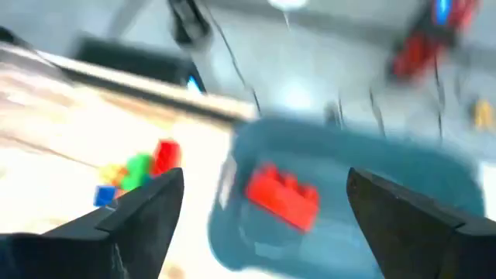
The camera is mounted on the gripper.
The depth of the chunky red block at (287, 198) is 0.34 m.
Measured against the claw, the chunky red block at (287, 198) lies right.
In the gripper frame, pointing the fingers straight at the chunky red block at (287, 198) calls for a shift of 0.04 m to the right and 0.14 m down.
